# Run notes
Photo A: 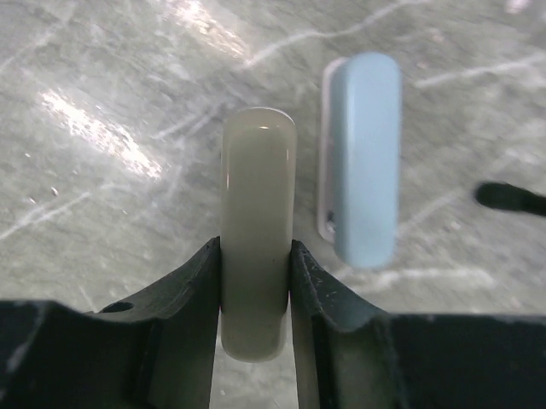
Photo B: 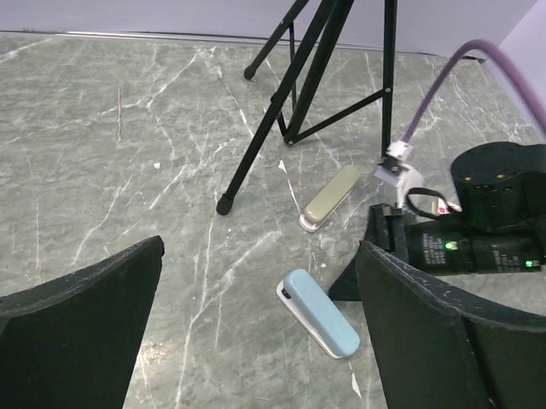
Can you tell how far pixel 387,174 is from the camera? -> about 36.6 cm
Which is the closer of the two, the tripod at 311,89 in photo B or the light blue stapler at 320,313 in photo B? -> the light blue stapler
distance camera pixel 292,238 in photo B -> about 43.9 cm
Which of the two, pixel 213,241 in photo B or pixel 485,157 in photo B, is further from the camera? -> pixel 213,241 in photo B
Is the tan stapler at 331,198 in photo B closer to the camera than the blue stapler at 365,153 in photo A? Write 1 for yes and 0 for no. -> 0
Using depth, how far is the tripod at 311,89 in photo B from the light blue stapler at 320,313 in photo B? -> about 27.6 cm
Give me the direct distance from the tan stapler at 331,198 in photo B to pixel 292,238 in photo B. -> about 7.3 cm
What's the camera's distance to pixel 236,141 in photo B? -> about 50.4 cm
